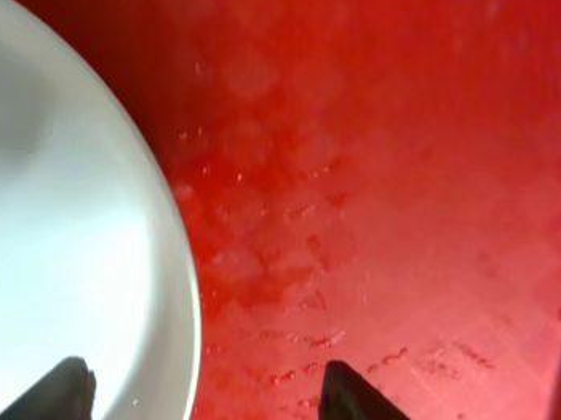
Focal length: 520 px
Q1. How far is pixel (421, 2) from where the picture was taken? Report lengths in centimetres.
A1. about 13.4cm

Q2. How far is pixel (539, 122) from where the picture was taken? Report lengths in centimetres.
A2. about 14.4cm

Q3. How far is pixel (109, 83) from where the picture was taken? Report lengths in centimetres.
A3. about 13.1cm

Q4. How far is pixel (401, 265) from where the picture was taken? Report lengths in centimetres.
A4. about 15.1cm

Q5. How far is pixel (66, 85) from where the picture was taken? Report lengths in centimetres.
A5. about 12.6cm

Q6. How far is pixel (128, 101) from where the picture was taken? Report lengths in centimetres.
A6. about 13.2cm

